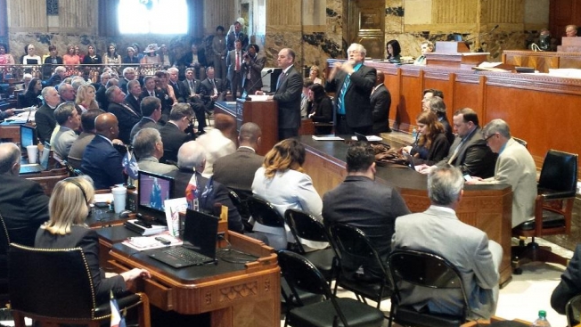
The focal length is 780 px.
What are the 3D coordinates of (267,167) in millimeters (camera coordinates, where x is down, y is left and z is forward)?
(29, 153, 5224)

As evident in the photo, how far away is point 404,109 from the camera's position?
1024 cm

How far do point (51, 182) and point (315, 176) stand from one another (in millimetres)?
2871

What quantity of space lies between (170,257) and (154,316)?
491 millimetres

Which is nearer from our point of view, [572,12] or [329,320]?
[329,320]

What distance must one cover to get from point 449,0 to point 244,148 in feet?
30.5

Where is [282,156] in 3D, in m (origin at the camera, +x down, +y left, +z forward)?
(-0.05, 0.06, 5.16)

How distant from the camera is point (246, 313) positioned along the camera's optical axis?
387 centimetres

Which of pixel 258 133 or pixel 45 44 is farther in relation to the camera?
pixel 45 44

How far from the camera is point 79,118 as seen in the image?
756 centimetres

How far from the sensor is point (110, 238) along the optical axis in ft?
14.5

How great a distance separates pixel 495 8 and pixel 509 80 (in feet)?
19.8

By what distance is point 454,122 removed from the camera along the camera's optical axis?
6.52 meters

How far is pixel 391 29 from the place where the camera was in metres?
14.7

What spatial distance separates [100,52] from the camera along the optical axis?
59.2ft

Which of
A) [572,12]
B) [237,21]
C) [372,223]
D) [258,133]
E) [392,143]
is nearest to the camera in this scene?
[372,223]

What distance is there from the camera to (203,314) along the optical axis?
157 inches

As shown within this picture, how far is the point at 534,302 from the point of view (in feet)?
18.3

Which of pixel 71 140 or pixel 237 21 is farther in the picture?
pixel 237 21

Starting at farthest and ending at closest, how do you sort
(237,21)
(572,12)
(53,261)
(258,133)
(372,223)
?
(237,21) → (572,12) → (258,133) → (372,223) → (53,261)

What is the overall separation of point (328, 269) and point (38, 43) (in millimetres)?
14524

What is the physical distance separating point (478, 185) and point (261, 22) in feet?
34.2

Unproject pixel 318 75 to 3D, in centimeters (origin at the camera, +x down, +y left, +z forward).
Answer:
(-153, -48, 1352)
